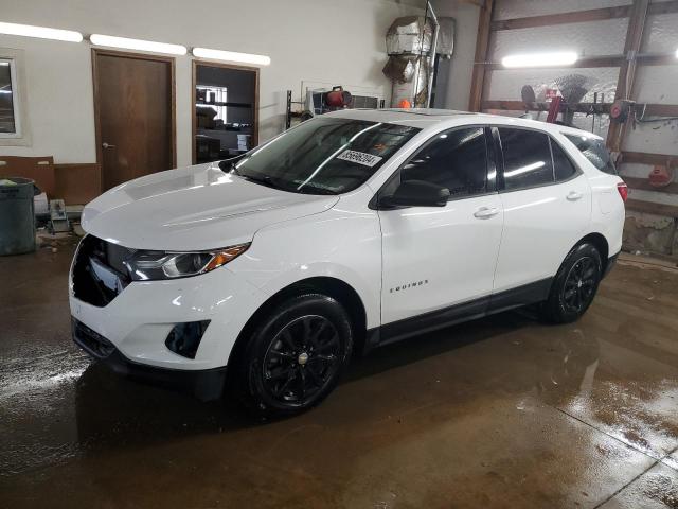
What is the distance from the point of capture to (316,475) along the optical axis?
2342mm

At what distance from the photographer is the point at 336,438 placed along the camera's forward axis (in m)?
2.61

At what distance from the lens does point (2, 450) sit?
7.76 feet

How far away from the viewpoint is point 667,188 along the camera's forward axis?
7.21m

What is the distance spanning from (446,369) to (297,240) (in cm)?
152

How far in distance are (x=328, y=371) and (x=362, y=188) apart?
3.15 feet

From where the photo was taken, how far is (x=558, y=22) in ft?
26.8

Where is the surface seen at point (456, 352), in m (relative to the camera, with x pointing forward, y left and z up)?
(3.68, -0.80, -0.67)

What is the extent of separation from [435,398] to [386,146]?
4.75 ft

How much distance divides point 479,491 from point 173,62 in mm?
6736

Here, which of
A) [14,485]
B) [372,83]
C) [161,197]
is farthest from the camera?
[372,83]

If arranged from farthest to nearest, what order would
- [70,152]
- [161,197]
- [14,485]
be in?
[70,152] → [161,197] → [14,485]

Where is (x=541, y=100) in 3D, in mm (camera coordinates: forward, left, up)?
(8305, -3133, 2380)

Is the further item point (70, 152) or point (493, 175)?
point (70, 152)

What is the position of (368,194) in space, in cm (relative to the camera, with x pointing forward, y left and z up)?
(273, -15, 30)

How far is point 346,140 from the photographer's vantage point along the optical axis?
10.4ft

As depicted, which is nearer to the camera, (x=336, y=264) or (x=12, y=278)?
(x=336, y=264)

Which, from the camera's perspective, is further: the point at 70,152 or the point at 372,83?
the point at 372,83

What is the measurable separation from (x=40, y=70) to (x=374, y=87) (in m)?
5.11

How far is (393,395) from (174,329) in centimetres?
137

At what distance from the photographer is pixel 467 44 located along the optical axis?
31.0 feet

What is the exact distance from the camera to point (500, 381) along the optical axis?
332 cm

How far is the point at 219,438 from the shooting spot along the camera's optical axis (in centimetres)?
255
